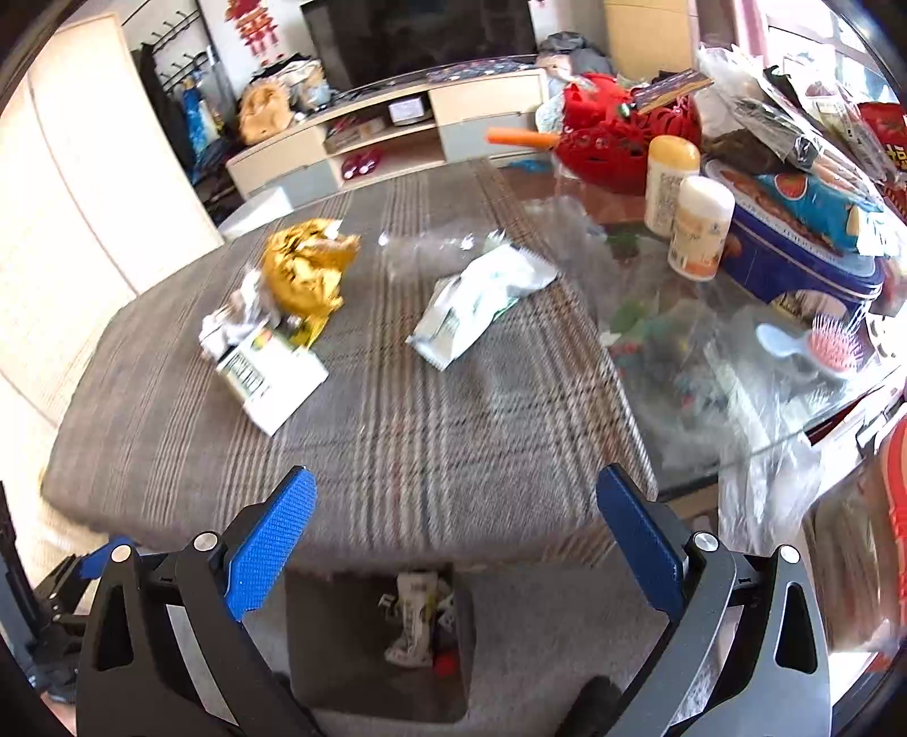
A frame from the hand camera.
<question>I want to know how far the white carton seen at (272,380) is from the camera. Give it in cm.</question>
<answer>Roughly 23.7 centimeters from the viewpoint.</answer>
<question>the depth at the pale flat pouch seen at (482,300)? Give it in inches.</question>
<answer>Maybe 9.6 inches.</answer>
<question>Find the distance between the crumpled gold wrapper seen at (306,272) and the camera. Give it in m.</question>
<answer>About 0.256 meters from the camera.</answer>
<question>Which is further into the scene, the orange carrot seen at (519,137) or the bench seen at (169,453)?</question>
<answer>I'd go with the orange carrot.</answer>
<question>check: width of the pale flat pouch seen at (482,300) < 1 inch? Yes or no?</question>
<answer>no</answer>
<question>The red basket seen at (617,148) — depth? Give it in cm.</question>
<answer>About 27.4 centimeters.</answer>
